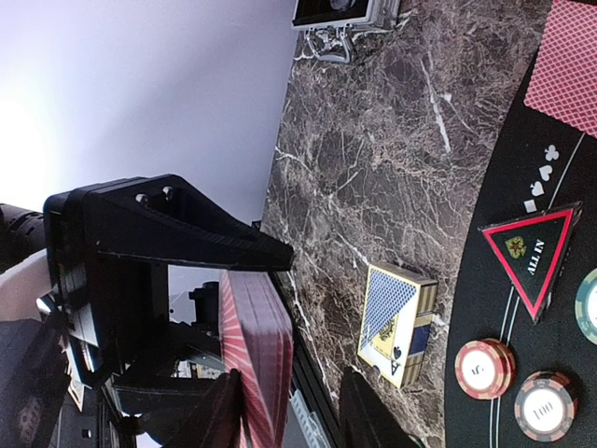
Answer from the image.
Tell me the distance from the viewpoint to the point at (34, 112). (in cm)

That's 42.1cm.

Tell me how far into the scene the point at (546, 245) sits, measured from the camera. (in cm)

It's roughly 12.9cm from the lens.

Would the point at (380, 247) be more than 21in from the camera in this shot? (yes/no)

No.

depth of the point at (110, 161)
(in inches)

Estimated at 20.7in.

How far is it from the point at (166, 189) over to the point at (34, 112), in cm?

I'd say 52.8cm.

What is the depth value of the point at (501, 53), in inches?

It's roughly 6.1in from the lens.

